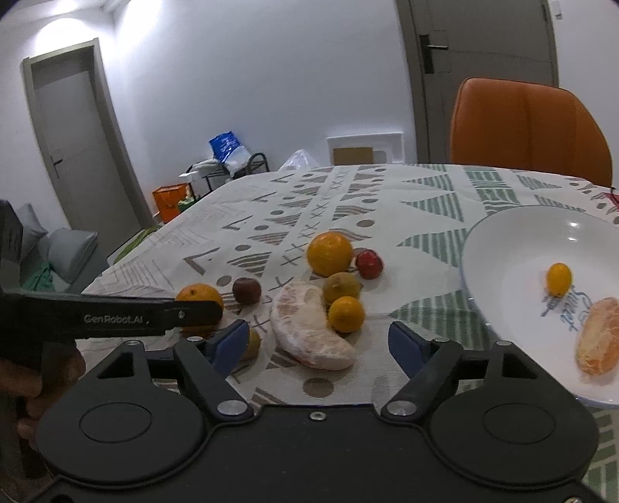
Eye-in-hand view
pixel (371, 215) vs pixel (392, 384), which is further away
Pixel (371, 215)
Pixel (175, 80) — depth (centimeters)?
About 174.9cm
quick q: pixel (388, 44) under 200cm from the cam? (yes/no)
Yes
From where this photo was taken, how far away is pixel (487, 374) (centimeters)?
About 6.5cm
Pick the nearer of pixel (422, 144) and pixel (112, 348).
Pixel (112, 348)
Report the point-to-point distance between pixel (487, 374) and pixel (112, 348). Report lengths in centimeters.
About 29.1cm
